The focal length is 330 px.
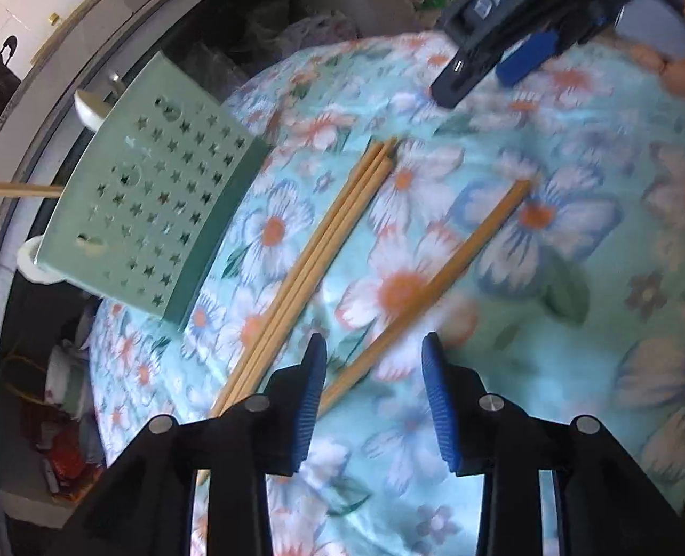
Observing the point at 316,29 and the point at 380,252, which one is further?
the point at 316,29

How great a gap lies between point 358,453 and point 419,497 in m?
0.033

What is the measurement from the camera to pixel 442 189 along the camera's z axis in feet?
0.497

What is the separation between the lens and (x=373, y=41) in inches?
11.72

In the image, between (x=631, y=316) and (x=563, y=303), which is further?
(x=563, y=303)

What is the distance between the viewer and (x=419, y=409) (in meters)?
0.116

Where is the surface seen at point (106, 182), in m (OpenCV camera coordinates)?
(-0.170, -0.064, 0.182)

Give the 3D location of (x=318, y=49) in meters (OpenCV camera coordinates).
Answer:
(-0.040, -0.304, 0.363)

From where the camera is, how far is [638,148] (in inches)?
3.91

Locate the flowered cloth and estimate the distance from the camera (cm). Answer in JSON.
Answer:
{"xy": [559, 296], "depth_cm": 10.3}

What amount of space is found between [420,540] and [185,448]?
0.088 m

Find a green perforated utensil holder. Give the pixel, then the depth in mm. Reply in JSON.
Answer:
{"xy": [151, 184], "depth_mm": 208}

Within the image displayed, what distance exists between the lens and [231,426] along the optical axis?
72mm

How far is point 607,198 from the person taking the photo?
10.2 centimetres

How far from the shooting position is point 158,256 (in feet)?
0.741

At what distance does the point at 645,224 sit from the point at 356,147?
6.95 inches

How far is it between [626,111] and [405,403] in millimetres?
192

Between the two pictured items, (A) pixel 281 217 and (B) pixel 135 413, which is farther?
(B) pixel 135 413

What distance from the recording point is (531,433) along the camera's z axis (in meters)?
0.062
